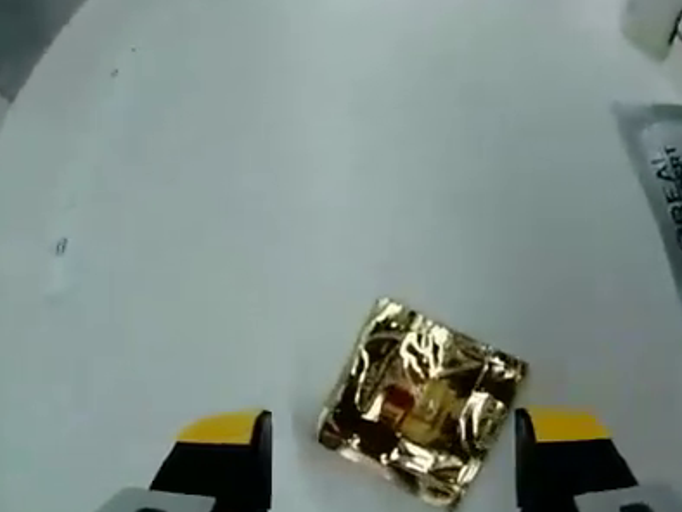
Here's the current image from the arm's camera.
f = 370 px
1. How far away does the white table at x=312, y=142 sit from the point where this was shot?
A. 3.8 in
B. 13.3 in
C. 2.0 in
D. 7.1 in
D.
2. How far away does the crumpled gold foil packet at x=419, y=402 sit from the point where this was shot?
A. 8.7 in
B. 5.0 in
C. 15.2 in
B.
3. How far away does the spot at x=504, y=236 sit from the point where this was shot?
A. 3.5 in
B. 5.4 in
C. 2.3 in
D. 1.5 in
B.
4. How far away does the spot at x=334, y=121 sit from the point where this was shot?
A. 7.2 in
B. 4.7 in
A.
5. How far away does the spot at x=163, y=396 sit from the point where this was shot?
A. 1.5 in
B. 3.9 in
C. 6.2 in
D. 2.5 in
C.
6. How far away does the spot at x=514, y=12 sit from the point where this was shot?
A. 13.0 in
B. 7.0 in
B.
